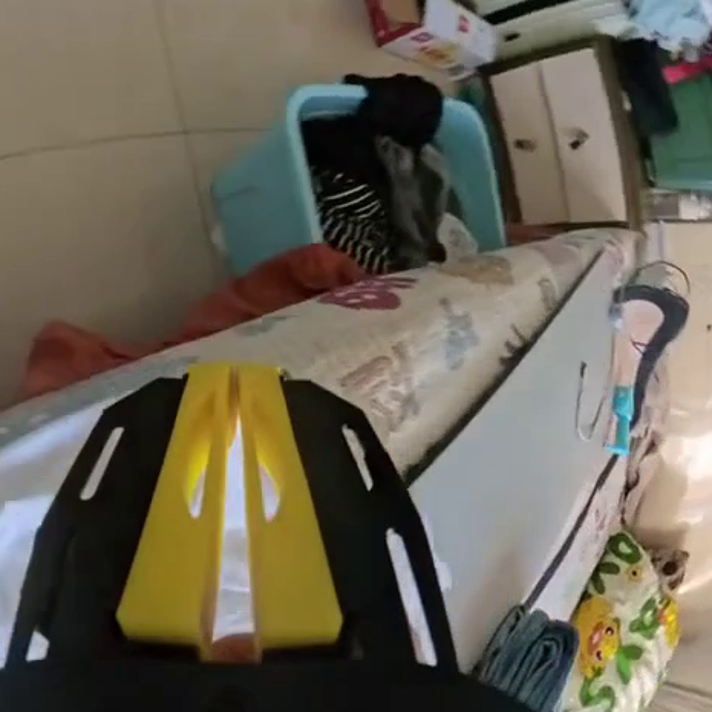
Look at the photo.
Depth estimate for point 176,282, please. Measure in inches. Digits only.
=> 23.8
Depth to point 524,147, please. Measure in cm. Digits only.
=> 114.4
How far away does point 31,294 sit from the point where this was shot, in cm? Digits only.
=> 44.5
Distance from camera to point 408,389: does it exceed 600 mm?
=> nope
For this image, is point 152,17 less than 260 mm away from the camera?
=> nope
